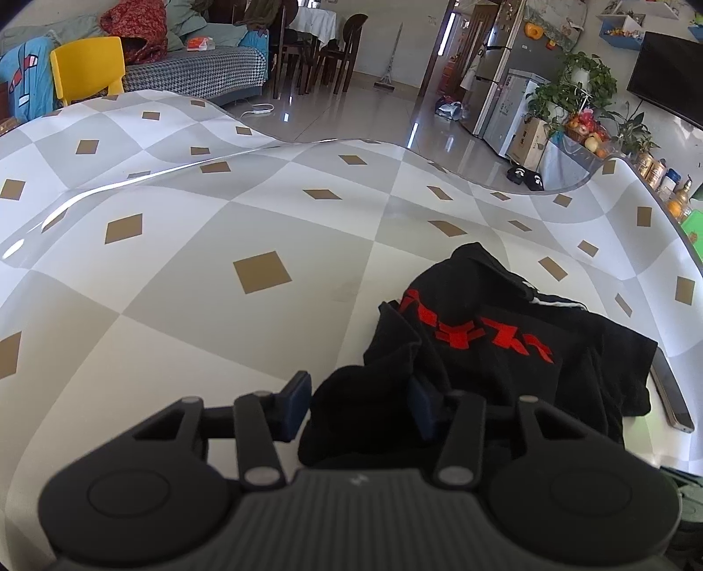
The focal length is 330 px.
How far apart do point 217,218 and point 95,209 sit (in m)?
0.17

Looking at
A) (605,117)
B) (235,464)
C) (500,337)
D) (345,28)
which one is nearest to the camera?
(235,464)

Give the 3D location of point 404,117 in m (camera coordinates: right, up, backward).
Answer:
(0.402, 1.623, -2.525)

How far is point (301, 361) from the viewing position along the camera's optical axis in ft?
0.73

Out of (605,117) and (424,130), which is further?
(424,130)

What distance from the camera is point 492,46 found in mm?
2192

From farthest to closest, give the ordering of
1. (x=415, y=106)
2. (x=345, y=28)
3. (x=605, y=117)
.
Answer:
1. (x=415, y=106)
2. (x=345, y=28)
3. (x=605, y=117)

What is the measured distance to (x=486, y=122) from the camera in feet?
8.05

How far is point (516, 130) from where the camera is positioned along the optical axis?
1.97m

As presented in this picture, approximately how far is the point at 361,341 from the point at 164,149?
606 mm

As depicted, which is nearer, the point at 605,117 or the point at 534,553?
the point at 534,553

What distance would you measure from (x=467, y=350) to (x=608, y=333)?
0.21 metres

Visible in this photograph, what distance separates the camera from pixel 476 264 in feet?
0.95

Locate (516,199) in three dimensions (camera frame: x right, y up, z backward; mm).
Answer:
(394, 257, -720)

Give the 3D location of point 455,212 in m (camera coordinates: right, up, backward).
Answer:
(0.166, 0.154, -0.530)

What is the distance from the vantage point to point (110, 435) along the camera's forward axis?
143mm

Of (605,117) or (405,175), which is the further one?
(605,117)

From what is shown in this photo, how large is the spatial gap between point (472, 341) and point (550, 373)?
0.262 feet

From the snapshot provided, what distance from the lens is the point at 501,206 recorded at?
66.0 centimetres

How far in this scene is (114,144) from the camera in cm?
45.6

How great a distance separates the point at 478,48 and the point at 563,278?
3.56 m

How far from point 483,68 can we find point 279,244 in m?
3.31

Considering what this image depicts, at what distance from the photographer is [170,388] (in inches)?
7.12
